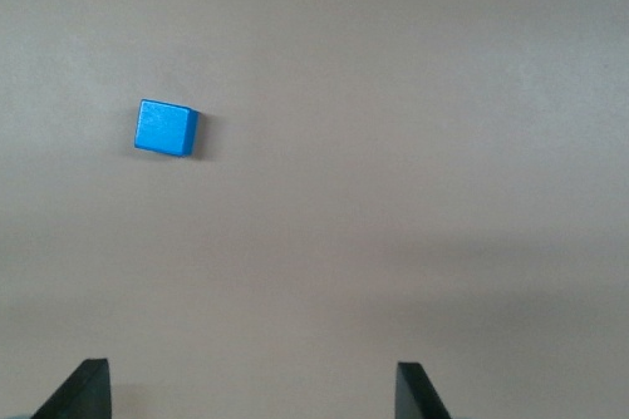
### Along the approach axis only, how far from the fingertips to the blue block near (166, 126)? In mm, please. Leave out the unit.
331

### How far sideways must you move the gripper to be aligned with the blue block near (166, 126)? In mm, please.
109 left

